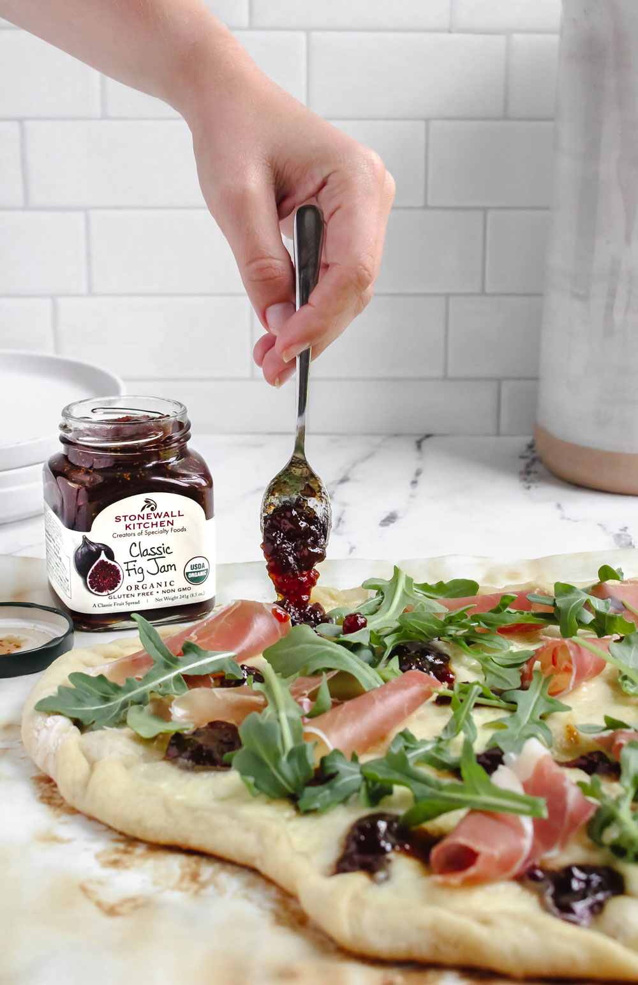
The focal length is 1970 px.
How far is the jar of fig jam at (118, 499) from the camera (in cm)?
82.8
